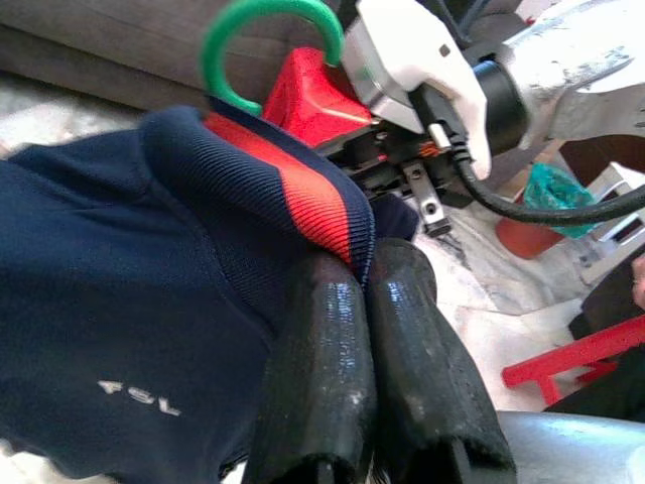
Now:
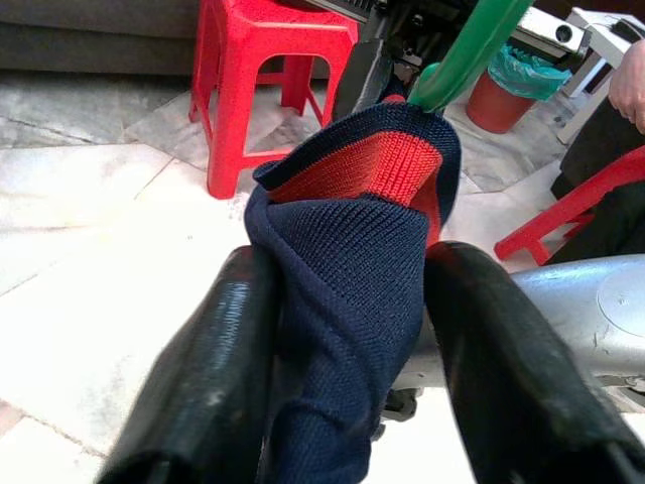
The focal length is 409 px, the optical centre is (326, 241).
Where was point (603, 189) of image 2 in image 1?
[625, 341]
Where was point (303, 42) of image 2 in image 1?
hidden
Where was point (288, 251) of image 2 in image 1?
moved
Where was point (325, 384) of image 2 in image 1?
moved
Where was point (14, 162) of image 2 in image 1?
hidden
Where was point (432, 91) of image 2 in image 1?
moved
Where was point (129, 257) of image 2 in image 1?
hidden
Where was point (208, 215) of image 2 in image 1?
hidden
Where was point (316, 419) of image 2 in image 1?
moved
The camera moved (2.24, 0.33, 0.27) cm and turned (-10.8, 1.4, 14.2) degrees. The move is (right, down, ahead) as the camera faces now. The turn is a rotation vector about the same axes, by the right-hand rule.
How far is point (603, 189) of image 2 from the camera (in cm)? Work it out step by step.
Same point in image 1: (625, 341)
Lens distortion: small
With the camera's turn undone = (625, 341) rotated by (10.8, -1.4, -14.2) degrees = (612, 189)
Shift in x = 612 - 603 = 9 px, too small to triangulate
Depth ~ 90.9 cm
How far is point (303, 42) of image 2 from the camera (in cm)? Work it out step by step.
Same point in image 1: hidden, so can't triangulate
Depth ~ 83.1 cm
